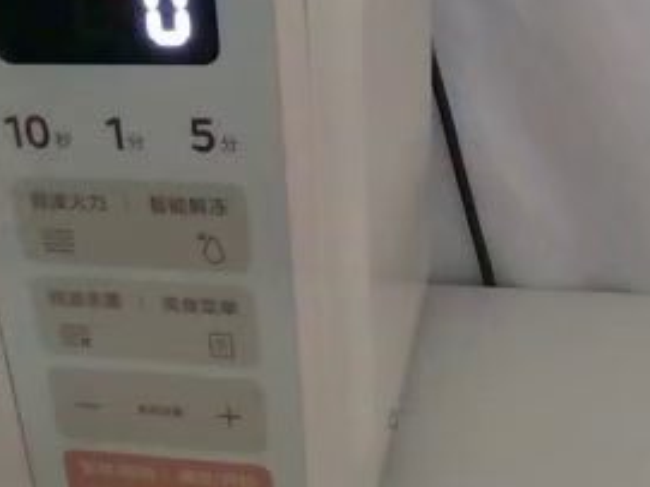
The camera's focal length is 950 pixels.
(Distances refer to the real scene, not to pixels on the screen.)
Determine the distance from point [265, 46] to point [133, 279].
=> 6.8 cm
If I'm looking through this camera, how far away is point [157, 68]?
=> 20.7 cm
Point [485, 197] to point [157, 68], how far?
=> 34.4 cm
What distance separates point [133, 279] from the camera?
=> 23.2 cm
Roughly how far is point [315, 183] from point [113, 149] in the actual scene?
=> 4.7 cm
